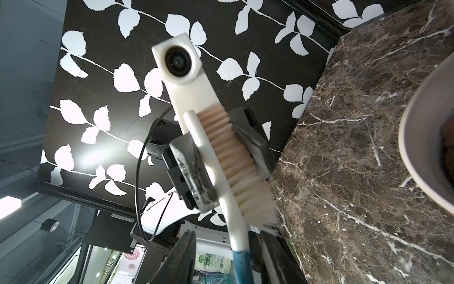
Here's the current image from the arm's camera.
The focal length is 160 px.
How far sideways must you move the gripper to be aligned with the blue handle at pixel 242,256, in cm? Count right as positive. 0.8
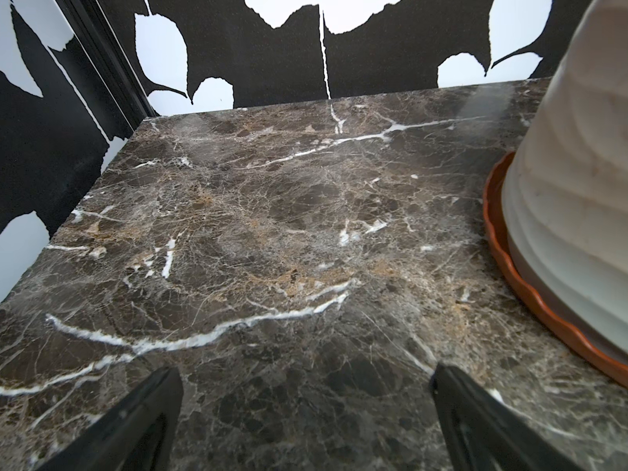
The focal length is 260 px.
How far sideways must you move the gripper to be aligned with the cream ribbed ceramic pot at pixel 596,193, in cm? Count right as positive. 13.0
